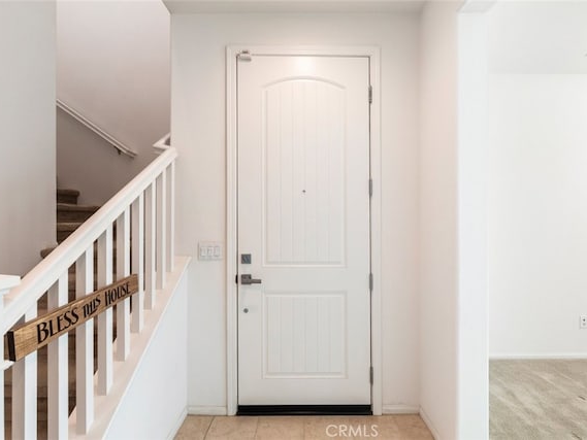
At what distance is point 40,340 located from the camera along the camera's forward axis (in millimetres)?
1136

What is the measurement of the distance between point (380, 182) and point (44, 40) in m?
2.48

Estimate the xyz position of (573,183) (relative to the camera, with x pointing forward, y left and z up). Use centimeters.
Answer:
(345, -261, 34)

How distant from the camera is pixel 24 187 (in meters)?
2.40

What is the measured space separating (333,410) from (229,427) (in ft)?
2.21

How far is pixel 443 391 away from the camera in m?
2.09

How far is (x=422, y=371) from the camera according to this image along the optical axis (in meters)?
2.42

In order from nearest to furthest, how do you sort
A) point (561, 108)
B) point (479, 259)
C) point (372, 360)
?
1. point (479, 259)
2. point (372, 360)
3. point (561, 108)

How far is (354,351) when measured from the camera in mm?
2467

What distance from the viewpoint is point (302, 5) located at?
2.39 m

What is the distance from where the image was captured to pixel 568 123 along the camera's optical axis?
3.44m

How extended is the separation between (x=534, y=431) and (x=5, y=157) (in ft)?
11.8

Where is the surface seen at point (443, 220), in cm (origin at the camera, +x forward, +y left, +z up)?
(210, -85, 0)

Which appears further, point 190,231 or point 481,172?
point 190,231

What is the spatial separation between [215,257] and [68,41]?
2.94 metres

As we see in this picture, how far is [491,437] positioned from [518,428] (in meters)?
0.24

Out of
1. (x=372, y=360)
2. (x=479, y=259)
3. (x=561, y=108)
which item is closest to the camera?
(x=479, y=259)

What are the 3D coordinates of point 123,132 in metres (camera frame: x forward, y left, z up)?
(3.85, 1.74, 0.90)

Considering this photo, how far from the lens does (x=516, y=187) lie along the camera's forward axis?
3435mm

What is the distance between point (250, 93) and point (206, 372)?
6.14ft

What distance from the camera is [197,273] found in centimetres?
250

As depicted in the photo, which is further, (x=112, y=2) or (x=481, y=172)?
(x=112, y=2)

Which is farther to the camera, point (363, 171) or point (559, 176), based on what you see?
point (559, 176)
